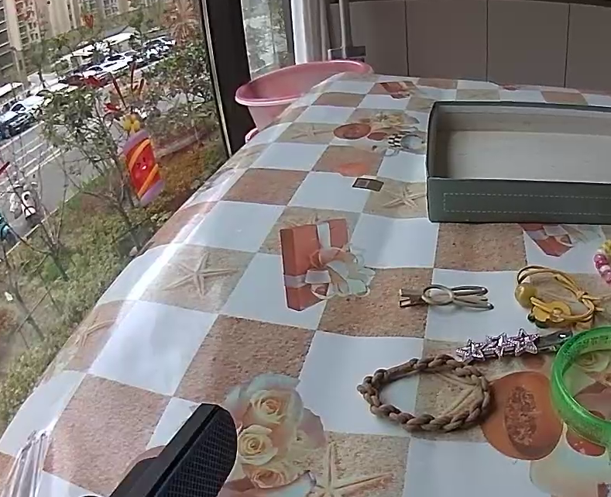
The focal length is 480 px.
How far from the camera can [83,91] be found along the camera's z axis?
917 mm

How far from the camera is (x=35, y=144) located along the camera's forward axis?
2.760ft

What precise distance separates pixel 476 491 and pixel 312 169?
13.31 inches

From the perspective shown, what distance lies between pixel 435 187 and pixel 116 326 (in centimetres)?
24.4

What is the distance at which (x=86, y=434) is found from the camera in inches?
8.90

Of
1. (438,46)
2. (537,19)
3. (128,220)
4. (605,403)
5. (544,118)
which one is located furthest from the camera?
(438,46)

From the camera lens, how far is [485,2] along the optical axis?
1417 millimetres

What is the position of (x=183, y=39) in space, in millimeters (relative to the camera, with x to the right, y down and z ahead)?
(-365, -562, 1209)

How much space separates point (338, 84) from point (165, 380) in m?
0.578

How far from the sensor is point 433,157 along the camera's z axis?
1.328 feet

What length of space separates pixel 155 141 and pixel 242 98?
0.302 metres

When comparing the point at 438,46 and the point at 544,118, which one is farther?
the point at 438,46

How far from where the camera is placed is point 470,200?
33.8 centimetres

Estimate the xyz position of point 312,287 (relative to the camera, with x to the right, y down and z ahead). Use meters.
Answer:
(0.004, 0.025, 0.309)

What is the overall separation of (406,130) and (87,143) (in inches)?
29.40

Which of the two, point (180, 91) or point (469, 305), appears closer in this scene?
point (469, 305)

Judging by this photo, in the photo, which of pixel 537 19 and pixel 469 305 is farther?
pixel 537 19

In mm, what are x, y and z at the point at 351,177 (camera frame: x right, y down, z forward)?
(40, -65, 432)

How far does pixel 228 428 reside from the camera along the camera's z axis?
0.109 m

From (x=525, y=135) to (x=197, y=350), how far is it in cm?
41.4

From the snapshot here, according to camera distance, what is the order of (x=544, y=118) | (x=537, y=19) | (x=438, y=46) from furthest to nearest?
(x=438, y=46), (x=537, y=19), (x=544, y=118)

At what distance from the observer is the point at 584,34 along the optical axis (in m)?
1.341

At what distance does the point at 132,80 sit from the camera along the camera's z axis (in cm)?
104.8
